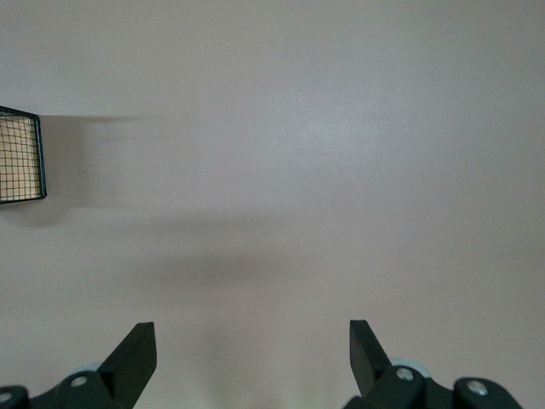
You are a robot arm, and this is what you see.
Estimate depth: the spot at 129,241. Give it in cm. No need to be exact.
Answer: Roughly 65 centimetres
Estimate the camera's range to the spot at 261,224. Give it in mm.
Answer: Roughly 641 millimetres
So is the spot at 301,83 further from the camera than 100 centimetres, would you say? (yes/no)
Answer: No
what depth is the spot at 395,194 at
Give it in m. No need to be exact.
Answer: Roughly 0.63 metres
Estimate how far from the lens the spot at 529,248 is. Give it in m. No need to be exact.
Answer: Roughly 0.63 metres
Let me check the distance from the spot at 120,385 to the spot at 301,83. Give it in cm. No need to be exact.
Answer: Roughly 58 centimetres
